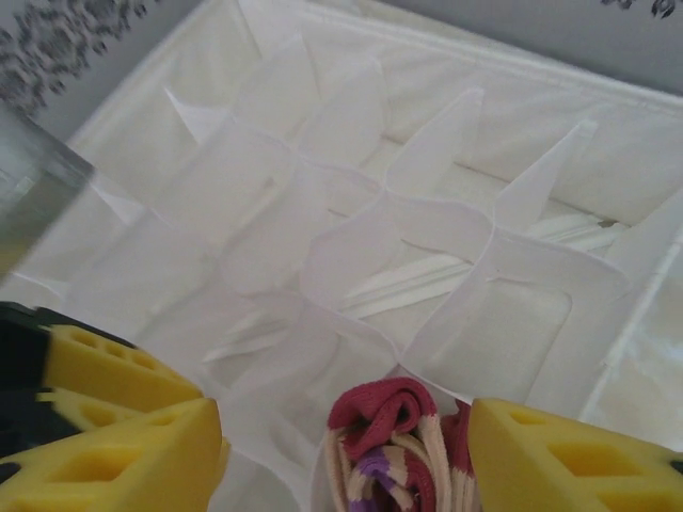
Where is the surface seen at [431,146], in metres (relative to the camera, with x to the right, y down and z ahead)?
(0.060, -0.076, 0.279)

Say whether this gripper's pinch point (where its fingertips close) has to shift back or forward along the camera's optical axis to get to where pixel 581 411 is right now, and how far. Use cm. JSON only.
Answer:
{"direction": "forward", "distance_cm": 5.5}

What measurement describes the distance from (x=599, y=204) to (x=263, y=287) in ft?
0.79

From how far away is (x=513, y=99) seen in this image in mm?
237

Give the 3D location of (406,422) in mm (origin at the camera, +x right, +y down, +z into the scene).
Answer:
(26, 67, 171)

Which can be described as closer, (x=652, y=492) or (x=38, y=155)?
(x=652, y=492)

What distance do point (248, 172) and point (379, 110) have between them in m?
0.11

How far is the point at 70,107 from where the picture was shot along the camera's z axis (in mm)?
443

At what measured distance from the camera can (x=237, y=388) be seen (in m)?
0.29

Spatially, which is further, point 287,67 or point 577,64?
point 577,64

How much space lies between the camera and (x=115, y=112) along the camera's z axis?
0.28 metres

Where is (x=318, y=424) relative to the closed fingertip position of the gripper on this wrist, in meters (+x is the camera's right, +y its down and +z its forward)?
(-0.016, 0.070, 0.177)

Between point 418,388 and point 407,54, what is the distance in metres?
0.20

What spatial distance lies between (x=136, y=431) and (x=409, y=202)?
0.656 ft

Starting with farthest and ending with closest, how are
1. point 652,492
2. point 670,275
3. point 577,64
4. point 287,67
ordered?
point 577,64 → point 287,67 → point 670,275 → point 652,492

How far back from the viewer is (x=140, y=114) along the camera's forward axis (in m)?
0.30

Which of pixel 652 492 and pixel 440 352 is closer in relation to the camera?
pixel 652 492

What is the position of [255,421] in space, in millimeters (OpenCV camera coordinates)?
(-58, 108, 281)

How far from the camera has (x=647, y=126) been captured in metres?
0.20

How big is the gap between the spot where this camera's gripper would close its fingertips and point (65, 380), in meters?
0.10

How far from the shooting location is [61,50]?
0.41 meters

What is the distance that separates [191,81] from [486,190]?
9.41 inches

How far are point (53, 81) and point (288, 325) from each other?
1.179ft

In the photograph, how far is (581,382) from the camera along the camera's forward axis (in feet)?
0.55

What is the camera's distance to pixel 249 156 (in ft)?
0.99

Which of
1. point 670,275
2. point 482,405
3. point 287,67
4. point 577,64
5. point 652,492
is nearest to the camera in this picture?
point 652,492

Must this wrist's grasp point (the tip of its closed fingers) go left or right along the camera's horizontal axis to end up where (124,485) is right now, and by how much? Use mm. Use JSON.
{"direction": "left", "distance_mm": 31}
